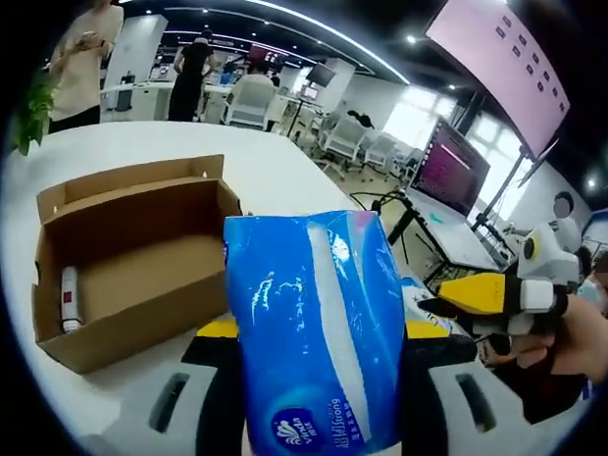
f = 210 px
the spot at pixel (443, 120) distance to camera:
0.399 m
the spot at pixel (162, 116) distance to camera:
2.148 m
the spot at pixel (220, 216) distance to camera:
0.288 m
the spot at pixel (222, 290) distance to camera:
0.187 m
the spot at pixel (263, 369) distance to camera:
0.066 m
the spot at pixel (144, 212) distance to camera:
0.211 m
